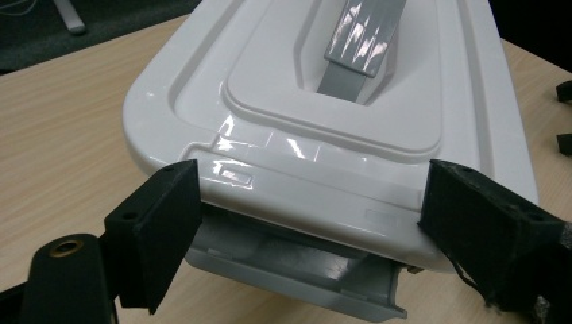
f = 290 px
Which is further into the scene, pixel x=424, y=208 or pixel x=0, y=218?

pixel x=0, y=218

Camera-to-pixel x=537, y=246 range?

61 mm

How far back from the lens is pixel x=150, y=155?

102 mm

